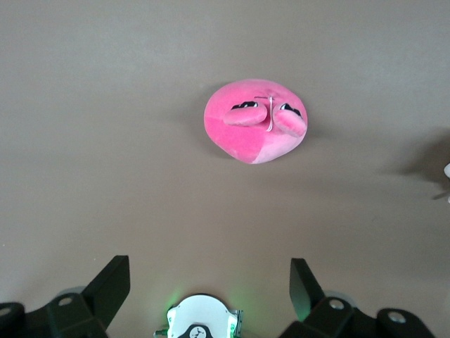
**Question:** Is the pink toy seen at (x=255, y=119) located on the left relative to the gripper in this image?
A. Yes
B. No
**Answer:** B.

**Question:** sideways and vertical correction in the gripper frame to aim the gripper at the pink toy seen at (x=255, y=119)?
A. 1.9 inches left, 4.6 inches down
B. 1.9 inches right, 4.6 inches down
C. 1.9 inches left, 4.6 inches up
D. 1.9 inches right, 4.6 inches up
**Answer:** D.

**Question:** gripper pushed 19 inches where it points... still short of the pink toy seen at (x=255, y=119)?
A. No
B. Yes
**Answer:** A.

